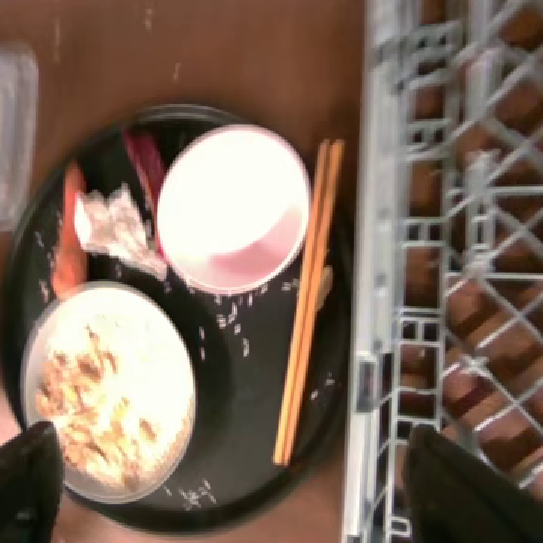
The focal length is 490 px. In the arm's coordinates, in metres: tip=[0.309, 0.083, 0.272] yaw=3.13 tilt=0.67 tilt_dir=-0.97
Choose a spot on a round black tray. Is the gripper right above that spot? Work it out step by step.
Round black tray: at (227, 483)
Going straight down, the gripper lands at: (368, 368)
Gap right in the picture ~ -0.126 m
Gap up in the picture ~ -0.105 m
Picture right, in the arm's axes = (cos(yaw), sin(yaw)) = (cos(3.13), sin(3.13)) = (-1.000, 0.012)
Picture up, in the arm's axes = (-sin(yaw), cos(yaw)) = (-0.012, -1.000)
Move = gap right * picture right + gap up * picture up = -0.126 * (-1.000, 0.012) + (-0.105) * (-0.012, -1.000) = (0.127, 0.103) m
New position = tip + move = (0.309, 0.083) + (0.127, 0.103) = (0.436, 0.186) m
Length of the move = sqrt(0.127**2 + 0.103**2) = 0.164 m
Lined up (within 0.02 m)? 0.164 >= 0.02, so no
